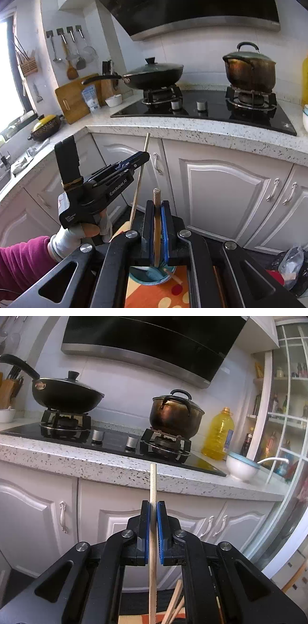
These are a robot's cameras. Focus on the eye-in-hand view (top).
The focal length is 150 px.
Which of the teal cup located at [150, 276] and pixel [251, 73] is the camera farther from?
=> pixel [251, 73]
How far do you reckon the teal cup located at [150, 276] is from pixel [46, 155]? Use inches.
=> 25.1
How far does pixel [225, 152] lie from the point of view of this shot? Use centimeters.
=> 39.3
